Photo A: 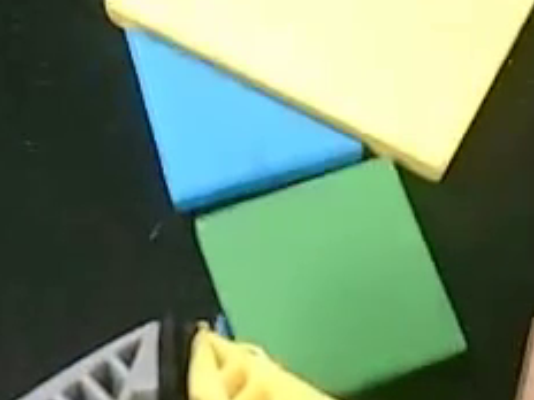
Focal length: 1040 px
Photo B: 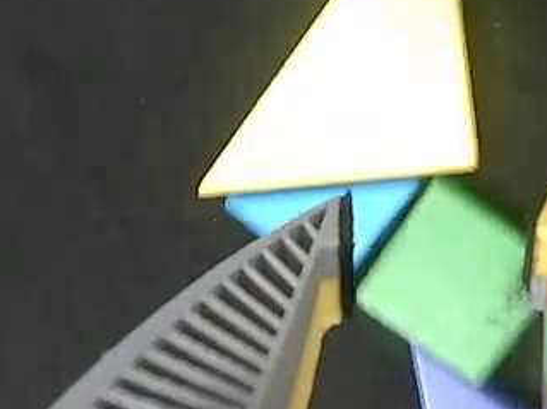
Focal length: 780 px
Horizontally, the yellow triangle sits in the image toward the right.
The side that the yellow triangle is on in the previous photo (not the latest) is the right.
